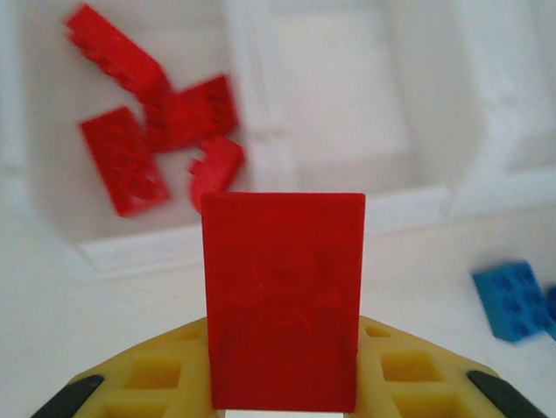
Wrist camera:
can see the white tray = yes
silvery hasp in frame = no
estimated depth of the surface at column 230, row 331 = 0.068 metres
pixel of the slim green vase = not in this picture
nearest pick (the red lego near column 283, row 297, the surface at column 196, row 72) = the red lego near column 283, row 297
